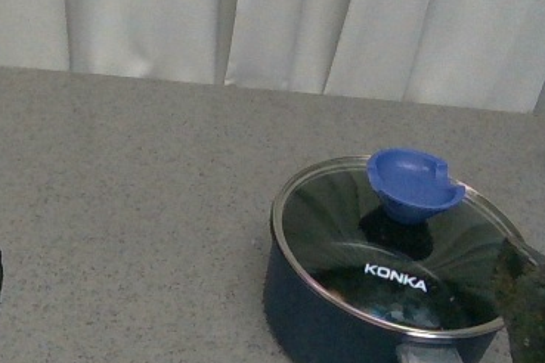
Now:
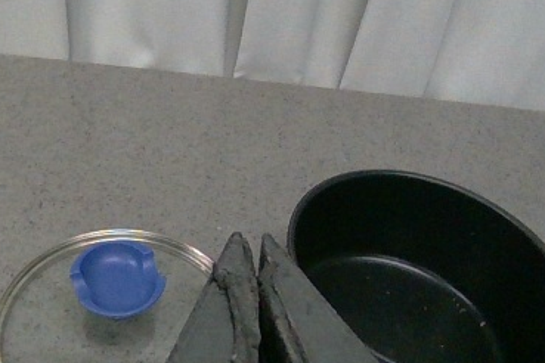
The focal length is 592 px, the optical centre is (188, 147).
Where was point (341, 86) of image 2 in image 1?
[325, 91]
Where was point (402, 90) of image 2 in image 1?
[382, 94]
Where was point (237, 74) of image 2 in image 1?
[227, 82]
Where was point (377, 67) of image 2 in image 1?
[358, 72]
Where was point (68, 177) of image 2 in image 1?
[71, 176]
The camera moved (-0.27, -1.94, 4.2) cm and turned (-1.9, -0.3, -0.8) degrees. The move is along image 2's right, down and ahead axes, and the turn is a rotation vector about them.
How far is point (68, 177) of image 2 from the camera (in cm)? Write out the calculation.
Match in image 1: (71, 176)
Lens distortion: small
Corrected for the turn = (71, 176) rotated by (1.9, 0.3, 0.8) degrees = (74, 155)
Parallax in y = 155 - 177 = -22 px
Pixels from centre = 155 - 147 = 8 px
Depth = (focal length * move down - pixels from centre * move ahead) / parallax = (592 * (-1.94) - 8 * 4.2) / (-22) = (-1148.48 - 33.6) / (-22) = -1182.08 / (-22) = 53.7 cm
